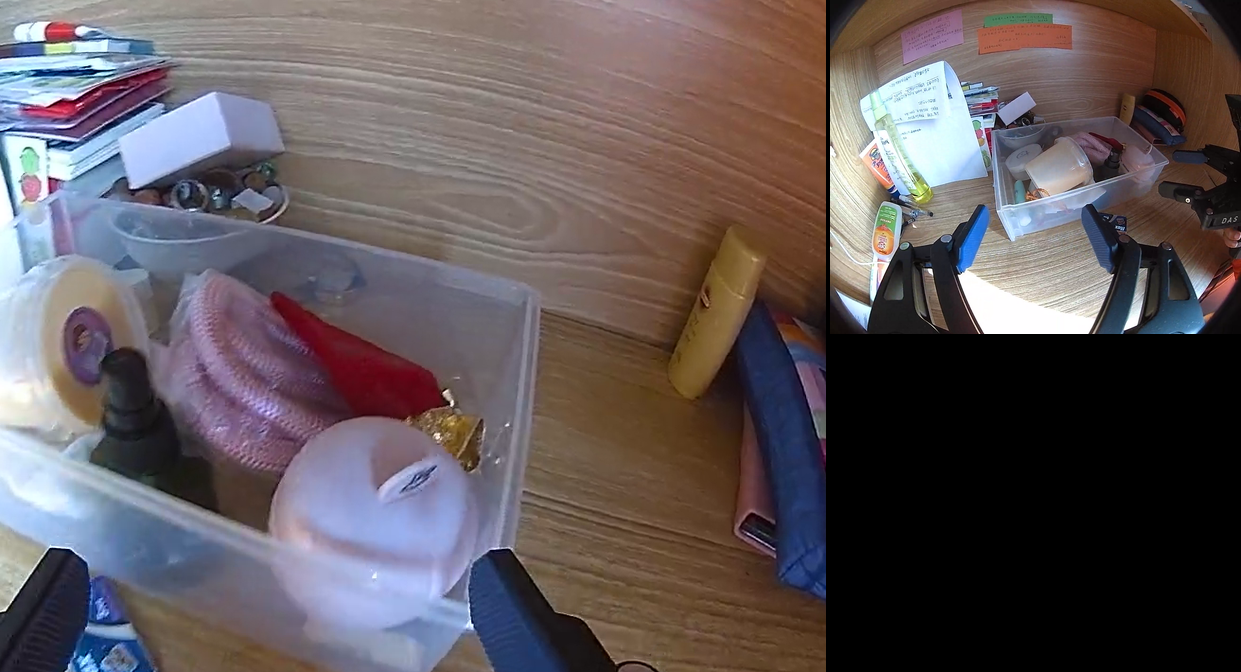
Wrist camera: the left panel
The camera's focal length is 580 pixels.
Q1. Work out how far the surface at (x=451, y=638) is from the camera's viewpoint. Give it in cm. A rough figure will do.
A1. 14 cm

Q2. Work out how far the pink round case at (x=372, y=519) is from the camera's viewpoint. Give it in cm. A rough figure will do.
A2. 15 cm

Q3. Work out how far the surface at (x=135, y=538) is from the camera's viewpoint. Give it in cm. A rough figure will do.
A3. 15 cm

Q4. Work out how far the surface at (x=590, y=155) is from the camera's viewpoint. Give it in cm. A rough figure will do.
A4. 33 cm

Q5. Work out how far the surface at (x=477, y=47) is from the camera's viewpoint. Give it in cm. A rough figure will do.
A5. 31 cm

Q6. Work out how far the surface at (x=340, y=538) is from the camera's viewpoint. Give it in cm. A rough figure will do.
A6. 15 cm

